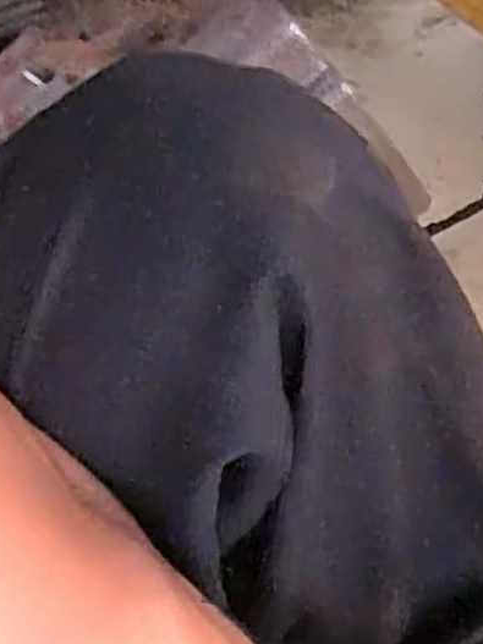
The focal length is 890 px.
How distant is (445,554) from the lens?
39.1 cm

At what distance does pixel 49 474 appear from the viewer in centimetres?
25.9

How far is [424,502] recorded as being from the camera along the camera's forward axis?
0.356 metres

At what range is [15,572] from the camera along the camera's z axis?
0.787ft

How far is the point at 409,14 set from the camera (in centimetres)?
107.5

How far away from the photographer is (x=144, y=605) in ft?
0.847
